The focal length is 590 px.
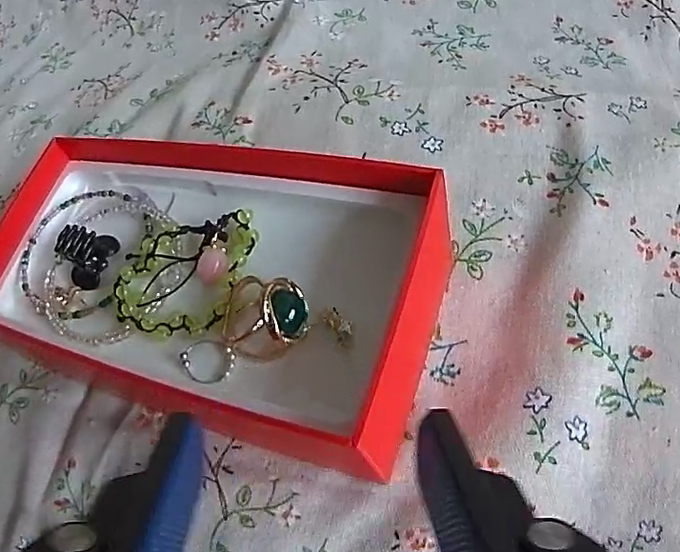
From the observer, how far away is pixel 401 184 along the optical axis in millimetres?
195

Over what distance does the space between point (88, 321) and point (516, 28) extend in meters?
0.284

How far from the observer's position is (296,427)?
0.496 ft

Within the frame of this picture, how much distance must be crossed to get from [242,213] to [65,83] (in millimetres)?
256

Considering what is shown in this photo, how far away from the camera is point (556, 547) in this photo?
0.072 m

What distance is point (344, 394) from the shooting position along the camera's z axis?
0.171 meters

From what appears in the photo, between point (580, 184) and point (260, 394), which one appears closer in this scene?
point (260, 394)

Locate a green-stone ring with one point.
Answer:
[288, 314]

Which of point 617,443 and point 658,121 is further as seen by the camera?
point 658,121

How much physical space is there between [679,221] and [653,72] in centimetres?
11.5

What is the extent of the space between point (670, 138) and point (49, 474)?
1.047 ft

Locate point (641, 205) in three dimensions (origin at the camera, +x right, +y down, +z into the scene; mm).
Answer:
(130, -30, 228)

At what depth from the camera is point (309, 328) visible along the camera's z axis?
0.618 feet

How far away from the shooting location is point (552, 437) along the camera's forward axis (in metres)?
0.189

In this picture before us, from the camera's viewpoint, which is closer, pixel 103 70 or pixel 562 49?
pixel 562 49

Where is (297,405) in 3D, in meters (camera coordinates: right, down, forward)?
(-0.013, 0.039, 0.175)

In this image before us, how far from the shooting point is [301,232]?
8.15 inches

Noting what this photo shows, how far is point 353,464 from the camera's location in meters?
0.172
